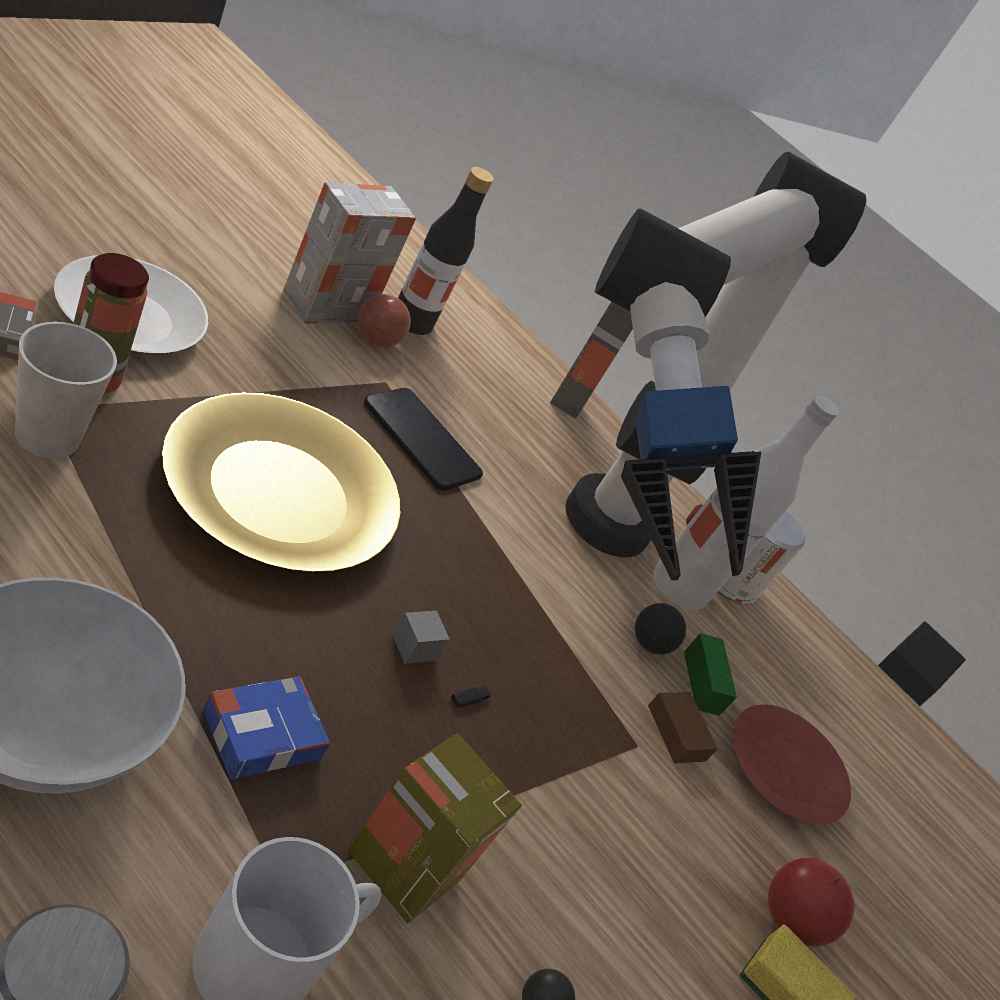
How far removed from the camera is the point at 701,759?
1.218 meters

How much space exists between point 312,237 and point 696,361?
0.592 meters

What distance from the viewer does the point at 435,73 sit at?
13.939 feet

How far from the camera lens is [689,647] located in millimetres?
1325

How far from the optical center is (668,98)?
5.150 meters

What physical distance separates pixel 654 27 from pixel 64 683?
4635mm

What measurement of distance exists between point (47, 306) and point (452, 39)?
3.641 metres

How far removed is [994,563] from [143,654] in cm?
307.9

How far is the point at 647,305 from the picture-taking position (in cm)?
103.6

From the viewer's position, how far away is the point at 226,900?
2.633ft

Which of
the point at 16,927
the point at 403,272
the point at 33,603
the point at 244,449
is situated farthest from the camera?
the point at 403,272

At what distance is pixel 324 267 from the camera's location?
4.629ft

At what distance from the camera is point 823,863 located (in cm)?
110.1

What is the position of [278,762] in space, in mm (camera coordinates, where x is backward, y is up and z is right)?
(-989, -221, -187)

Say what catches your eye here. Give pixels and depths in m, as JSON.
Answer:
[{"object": "plate", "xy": [281, 481], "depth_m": 1.239}]

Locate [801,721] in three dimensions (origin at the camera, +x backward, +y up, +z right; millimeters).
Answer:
(-1310, -247, 337)

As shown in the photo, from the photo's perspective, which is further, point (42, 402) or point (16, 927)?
point (42, 402)
